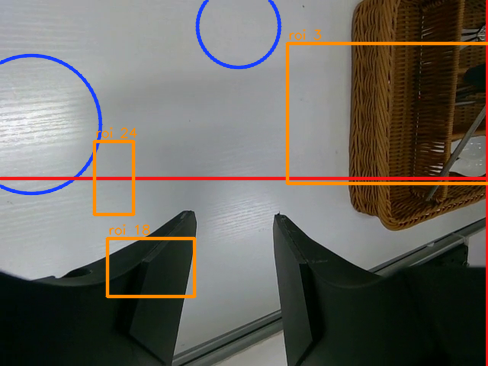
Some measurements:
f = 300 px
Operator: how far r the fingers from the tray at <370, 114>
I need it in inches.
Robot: Distance from the fingertips to the tray at <370, 114>: 10.7 inches.
